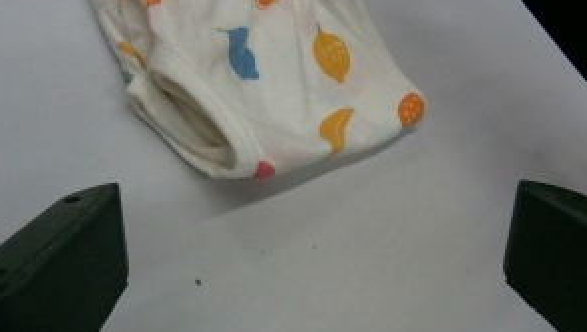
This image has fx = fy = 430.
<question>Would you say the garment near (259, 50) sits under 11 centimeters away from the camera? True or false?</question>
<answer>False.</answer>
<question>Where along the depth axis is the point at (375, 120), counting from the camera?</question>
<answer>23.7 centimeters.</answer>
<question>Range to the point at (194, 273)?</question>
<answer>16.1 centimeters.</answer>
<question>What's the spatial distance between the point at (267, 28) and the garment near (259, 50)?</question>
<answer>1.8 centimeters.</answer>
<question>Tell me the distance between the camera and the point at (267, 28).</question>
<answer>23.2 centimeters.</answer>
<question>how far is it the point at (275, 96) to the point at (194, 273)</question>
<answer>9.5 centimeters.</answer>
